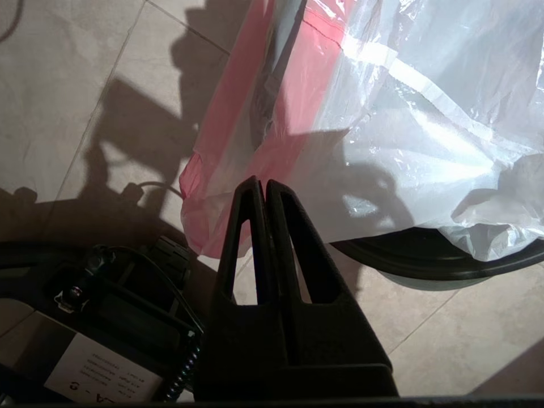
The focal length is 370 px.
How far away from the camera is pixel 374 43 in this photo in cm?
17.7

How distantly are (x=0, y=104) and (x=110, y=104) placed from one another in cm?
16.1

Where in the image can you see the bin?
[417, 257]

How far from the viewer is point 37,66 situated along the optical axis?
46.0 cm

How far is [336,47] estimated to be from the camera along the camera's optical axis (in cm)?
16.9

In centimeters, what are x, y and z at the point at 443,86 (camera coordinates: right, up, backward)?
(8.7, 6.0, -19.5)

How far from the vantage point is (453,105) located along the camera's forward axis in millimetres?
199

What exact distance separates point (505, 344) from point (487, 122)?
0.58 m

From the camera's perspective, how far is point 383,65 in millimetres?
181

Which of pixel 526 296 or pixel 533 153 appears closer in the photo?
pixel 533 153

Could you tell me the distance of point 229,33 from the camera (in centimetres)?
45.1

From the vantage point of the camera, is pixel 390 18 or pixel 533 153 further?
pixel 533 153

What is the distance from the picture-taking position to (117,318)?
35.3cm

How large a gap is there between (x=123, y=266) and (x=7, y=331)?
15.1cm

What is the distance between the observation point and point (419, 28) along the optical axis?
18.5 centimetres

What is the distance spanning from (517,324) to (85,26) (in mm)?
777

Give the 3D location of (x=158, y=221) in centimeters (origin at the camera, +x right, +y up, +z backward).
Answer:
(-17.5, -2.7, -54.9)

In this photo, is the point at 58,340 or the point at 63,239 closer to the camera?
the point at 58,340
